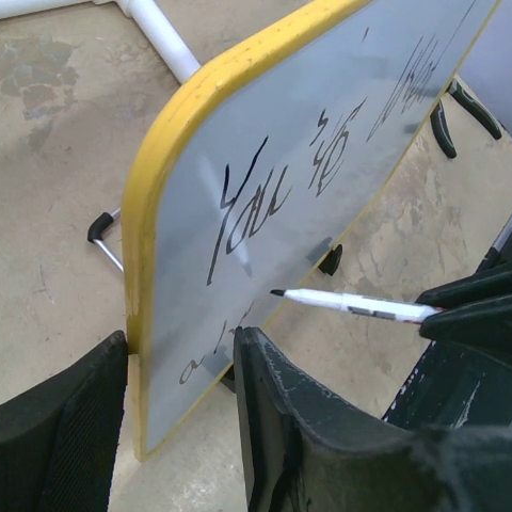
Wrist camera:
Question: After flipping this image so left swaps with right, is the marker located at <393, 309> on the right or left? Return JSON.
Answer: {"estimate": "left"}

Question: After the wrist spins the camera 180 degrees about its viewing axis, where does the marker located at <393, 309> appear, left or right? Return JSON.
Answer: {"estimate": "left"}

